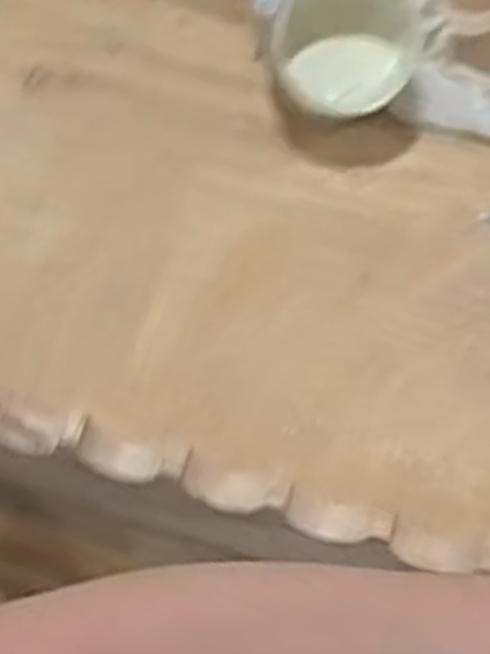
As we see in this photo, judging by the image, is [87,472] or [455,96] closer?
[87,472]

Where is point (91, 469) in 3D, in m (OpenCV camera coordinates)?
(-0.073, 0.068, 0.502)

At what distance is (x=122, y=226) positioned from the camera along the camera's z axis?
62.0cm

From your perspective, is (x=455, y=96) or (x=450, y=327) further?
(x=455, y=96)

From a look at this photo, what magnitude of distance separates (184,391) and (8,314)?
0.11m

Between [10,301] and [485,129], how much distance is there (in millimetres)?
301

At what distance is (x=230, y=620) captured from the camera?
31.7cm

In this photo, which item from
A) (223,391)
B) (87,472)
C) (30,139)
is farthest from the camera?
(30,139)

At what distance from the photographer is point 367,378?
0.57 metres

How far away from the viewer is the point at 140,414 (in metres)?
0.55

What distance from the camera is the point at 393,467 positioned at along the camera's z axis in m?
0.55

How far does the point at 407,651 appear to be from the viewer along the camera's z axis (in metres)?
0.33

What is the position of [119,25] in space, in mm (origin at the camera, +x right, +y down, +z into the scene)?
(-79, -185, 678)

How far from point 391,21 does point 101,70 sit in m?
0.17

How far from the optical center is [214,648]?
0.31 meters

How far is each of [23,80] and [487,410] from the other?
33.8 cm

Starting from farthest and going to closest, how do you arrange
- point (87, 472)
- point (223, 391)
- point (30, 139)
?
point (30, 139) → point (223, 391) → point (87, 472)

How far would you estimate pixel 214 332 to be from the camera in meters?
0.58

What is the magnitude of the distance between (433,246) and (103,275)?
0.616 feet

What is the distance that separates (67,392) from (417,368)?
18.7cm

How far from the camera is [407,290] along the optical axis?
607mm

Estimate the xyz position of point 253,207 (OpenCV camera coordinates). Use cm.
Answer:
(0.4, -6.8, 62.9)

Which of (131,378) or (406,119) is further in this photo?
(406,119)
